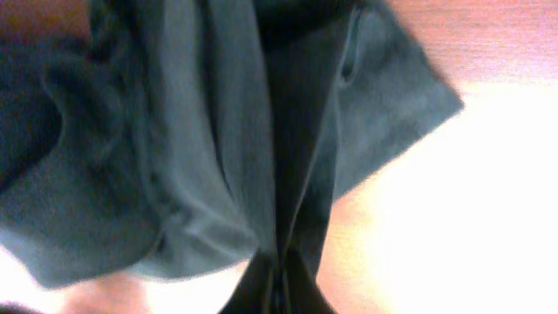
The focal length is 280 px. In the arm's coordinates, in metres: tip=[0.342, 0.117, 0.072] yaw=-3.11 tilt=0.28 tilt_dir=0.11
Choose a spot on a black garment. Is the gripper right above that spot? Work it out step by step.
Black garment: pixel (193, 132)
Where the gripper would land: (312, 164)
Gap right in the image ~ -0.069 m
Gap up in the image ~ 0.014 m
Image right, in the arm's axes = (cos(yaw), sin(yaw)) = (cos(-3.11), sin(-3.11)) = (-1.000, -0.032)
Image up, in the arm's axes = (-sin(yaw), cos(yaw)) = (0.032, -1.000)
Move = gap right * image right + gap up * image up = -0.069 * (-1.000, -0.032) + 0.014 * (0.032, -1.000) = (0.069, -0.012) m
Goal = tip + move = (0.342, 0.117) + (0.069, -0.012) = (0.411, 0.105) m
Length of the move = sqrt(0.069**2 + (-0.012)**2) = 0.070 m
Lined up (within 0.02 m)? 0.070 >= 0.02, so no
